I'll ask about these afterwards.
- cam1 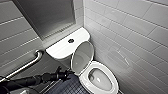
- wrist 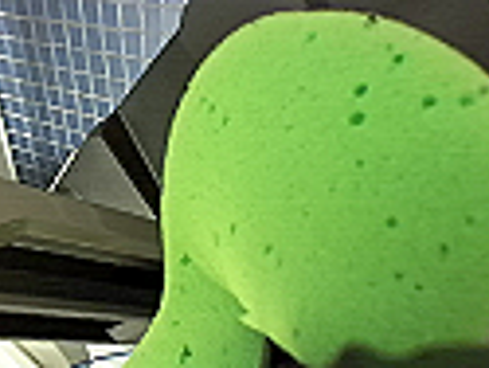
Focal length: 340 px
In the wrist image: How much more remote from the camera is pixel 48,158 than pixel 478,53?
approximately 737 millimeters
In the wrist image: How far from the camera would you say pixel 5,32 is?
approximately 831 millimeters
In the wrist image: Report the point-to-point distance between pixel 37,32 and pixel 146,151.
approximately 547 millimeters
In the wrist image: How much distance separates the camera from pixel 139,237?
approximately 247 millimeters
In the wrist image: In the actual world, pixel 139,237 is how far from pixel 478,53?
approximately 275 millimeters
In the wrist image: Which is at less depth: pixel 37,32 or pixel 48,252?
pixel 48,252
